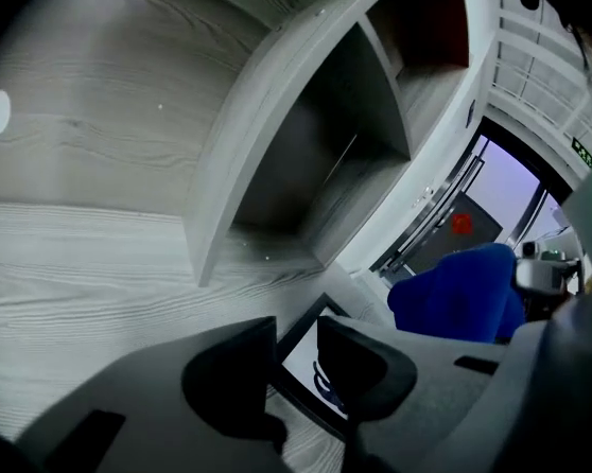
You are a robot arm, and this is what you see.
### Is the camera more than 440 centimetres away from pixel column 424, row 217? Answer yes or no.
no

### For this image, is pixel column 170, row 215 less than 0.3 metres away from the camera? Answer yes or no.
yes

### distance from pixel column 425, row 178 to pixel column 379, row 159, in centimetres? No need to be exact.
104 centimetres

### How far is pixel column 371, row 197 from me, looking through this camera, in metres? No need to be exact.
0.28 metres

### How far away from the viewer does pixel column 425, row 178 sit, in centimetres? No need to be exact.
93 centimetres

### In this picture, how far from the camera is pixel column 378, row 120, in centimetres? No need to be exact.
19 centimetres

